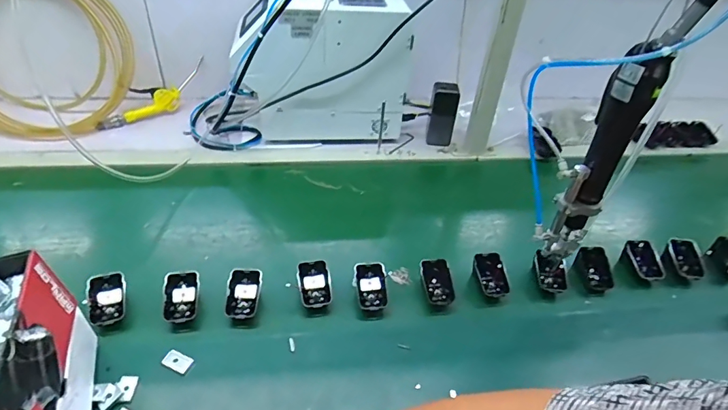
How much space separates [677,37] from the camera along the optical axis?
39.9 centimetres

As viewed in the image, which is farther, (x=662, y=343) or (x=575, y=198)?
(x=662, y=343)

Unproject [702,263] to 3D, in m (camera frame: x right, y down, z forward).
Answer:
(0.546, 0.094, 0.712)

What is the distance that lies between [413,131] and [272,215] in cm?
37.4

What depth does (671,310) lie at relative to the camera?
68.0cm

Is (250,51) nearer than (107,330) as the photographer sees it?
No

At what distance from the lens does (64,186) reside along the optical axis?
0.800 metres

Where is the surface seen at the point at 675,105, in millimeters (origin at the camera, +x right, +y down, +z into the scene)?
(848, -270, 1200)

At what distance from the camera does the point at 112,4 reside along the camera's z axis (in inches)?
36.33

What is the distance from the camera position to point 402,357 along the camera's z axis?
587 mm

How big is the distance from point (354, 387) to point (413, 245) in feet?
1.022

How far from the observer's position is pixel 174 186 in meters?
0.848

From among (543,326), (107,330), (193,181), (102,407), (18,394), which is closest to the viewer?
(18,394)

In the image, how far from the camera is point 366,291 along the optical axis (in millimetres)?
652

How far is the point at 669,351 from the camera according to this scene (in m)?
0.619

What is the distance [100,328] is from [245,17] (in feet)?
2.024

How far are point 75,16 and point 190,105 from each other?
287 mm

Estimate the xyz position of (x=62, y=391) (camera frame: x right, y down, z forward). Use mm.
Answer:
(-291, 180, 426)

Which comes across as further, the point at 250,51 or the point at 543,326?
the point at 250,51

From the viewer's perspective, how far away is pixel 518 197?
2.993 feet

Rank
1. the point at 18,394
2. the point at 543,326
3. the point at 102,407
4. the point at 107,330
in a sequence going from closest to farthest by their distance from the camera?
the point at 18,394 → the point at 102,407 → the point at 107,330 → the point at 543,326

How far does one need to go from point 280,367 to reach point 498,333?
308 mm

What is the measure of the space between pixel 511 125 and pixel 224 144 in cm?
65.7
